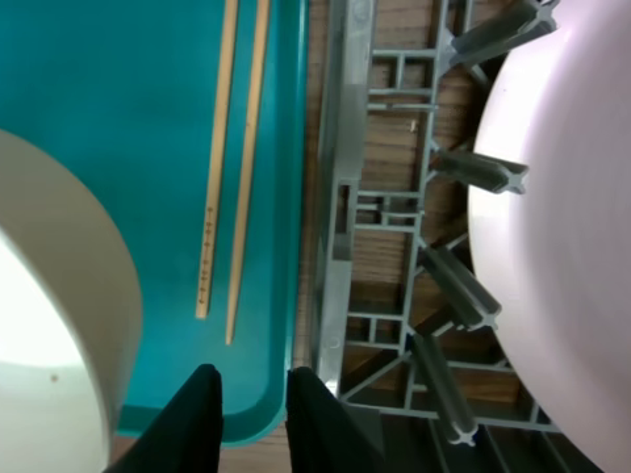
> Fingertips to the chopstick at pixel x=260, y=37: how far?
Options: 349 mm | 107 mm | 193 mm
193 mm
